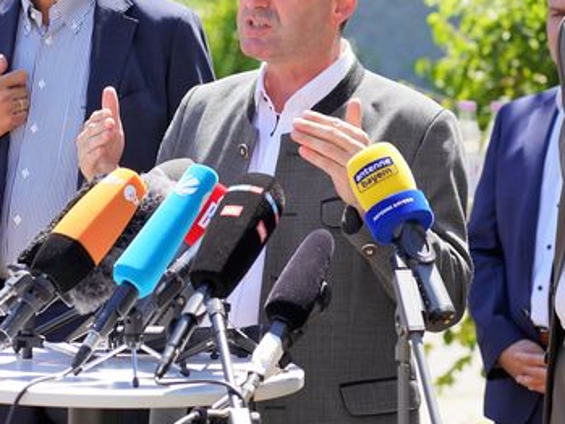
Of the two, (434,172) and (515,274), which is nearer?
(434,172)

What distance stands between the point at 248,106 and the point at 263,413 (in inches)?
31.9

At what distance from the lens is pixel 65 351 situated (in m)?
3.92

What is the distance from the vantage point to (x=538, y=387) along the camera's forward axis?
17.1 feet

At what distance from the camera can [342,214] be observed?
14.0 ft

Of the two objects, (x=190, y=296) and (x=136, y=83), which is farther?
(x=136, y=83)

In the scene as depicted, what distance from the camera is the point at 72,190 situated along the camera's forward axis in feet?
16.6

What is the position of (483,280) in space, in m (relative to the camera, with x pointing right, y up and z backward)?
(0.63, -0.21, -5.56)

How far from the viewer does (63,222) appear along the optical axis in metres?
3.50

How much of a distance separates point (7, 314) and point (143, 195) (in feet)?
1.28

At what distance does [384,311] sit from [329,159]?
0.77 metres

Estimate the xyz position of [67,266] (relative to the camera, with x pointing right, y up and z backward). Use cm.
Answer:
(-42, -11, -345)

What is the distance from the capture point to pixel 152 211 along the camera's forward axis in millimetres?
3927

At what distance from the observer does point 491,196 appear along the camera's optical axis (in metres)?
5.64

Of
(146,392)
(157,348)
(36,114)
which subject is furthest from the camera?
(36,114)

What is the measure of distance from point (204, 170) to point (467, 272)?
3.09 ft

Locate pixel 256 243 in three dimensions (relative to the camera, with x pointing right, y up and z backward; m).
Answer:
(-0.05, -0.06, -3.50)

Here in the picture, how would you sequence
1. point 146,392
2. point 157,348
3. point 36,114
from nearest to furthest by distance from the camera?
point 146,392 < point 157,348 < point 36,114

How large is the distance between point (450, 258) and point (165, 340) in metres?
0.84

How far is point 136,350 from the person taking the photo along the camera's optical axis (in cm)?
362

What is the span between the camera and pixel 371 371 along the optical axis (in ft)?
14.4

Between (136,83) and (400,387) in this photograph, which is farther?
(136,83)

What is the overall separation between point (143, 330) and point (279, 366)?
1.13 feet
